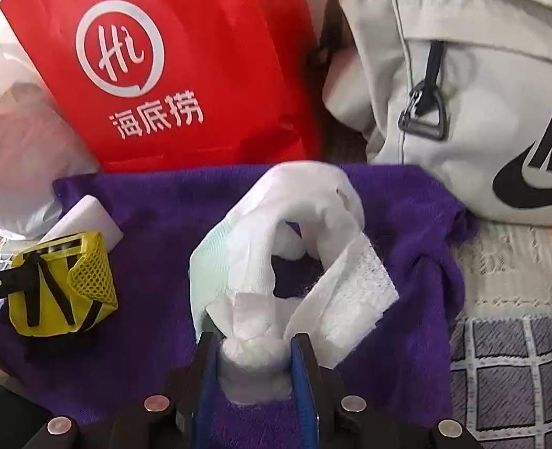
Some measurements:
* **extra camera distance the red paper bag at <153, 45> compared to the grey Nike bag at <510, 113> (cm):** 4.6
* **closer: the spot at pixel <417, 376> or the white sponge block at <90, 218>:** spot at pixel <417, 376>
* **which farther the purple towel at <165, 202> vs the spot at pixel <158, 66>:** purple towel at <165, 202>
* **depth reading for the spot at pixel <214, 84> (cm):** 21.1
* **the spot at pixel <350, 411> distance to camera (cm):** 6.9
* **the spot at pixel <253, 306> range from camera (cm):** 11.9
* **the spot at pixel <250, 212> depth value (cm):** 15.9
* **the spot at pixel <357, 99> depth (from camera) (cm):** 21.6
